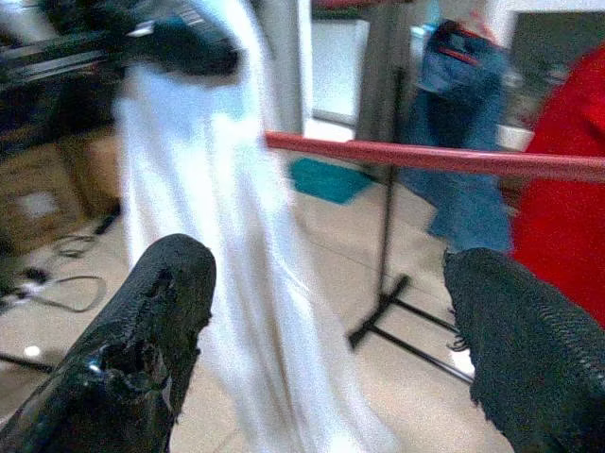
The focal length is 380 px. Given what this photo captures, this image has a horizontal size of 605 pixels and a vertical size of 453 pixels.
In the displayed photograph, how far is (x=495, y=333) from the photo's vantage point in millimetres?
77

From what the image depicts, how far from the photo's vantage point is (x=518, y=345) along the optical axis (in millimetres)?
70

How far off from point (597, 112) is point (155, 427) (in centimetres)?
77.0

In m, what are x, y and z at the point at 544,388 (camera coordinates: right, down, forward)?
(0.041, 0.028, 0.063)

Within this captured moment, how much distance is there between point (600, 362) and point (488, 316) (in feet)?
0.079

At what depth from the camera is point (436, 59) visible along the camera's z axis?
77.3 cm

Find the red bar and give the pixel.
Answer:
(435,159)

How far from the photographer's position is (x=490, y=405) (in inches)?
3.09

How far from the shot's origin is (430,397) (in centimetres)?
90.7

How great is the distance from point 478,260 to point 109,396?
7.9cm

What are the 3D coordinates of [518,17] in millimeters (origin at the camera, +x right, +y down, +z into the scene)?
(558, -531, 976)

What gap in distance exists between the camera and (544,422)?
0.064 m

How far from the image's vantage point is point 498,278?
0.261ft

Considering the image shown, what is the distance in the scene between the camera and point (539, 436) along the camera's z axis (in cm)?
6.5

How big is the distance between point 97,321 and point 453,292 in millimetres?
82

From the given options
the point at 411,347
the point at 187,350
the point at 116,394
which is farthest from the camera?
the point at 411,347

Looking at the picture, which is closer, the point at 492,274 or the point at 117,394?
the point at 117,394

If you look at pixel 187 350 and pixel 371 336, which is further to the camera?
pixel 371 336
